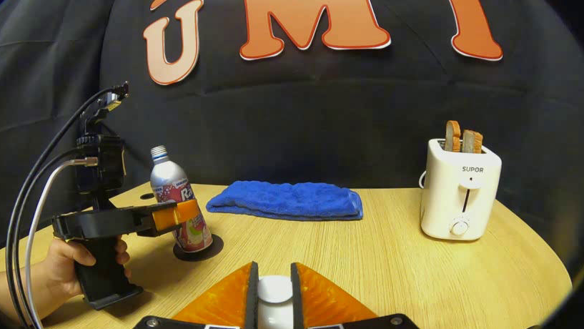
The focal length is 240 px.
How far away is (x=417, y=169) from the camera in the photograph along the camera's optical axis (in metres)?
0.515

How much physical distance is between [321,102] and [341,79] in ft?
0.265

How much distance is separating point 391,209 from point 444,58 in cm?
40.5

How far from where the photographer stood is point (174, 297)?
227 millimetres

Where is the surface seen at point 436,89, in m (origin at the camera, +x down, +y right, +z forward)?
(-0.188, 0.325, 0.409)

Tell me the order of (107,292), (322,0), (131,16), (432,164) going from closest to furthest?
(107,292) → (432,164) → (322,0) → (131,16)

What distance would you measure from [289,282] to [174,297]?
0.735 ft

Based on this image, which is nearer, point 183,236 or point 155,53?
point 183,236

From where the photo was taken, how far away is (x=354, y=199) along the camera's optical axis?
0.493 metres

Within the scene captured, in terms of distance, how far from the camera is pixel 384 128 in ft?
1.621

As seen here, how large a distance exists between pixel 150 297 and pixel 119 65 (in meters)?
1.001

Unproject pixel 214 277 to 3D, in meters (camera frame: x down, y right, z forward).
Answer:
(0.187, -0.108, 0.280)

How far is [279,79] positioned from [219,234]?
426 millimetres

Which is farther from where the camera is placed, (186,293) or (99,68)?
(99,68)

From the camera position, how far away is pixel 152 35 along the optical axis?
600 millimetres

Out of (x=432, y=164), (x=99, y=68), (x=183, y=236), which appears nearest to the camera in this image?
(x=183, y=236)

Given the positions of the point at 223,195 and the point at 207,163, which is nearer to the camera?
the point at 223,195

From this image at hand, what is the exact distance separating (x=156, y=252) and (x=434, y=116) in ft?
2.140

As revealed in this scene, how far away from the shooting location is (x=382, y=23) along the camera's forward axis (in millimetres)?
386

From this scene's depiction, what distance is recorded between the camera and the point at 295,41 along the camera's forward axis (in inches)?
18.74

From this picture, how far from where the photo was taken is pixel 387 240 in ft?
1.159

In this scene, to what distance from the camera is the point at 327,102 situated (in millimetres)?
515

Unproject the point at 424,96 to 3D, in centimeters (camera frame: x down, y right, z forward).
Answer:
(-16.9, 29.8, 42.8)
